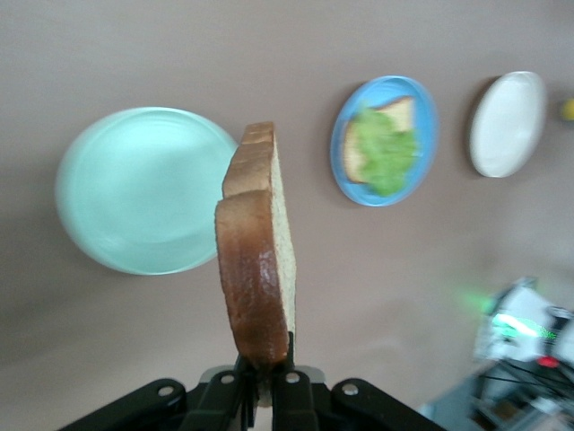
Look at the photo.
camera-to-spot at 471,196 distance: 0.694 m
3D dist the spot at 447,259 to the spot at 430,92: 0.347 m
the spot at 304,65 or the spot at 447,117 in front: the spot at 304,65
the spot at 447,259 camera range: 0.725 m
distance between the spot at 431,286 and the spot at 471,196: 0.203 m
the spot at 156,141 vs the spot at 431,286 farther: the spot at 431,286
distance between the spot at 304,65 and the spot at 156,141: 0.213 m
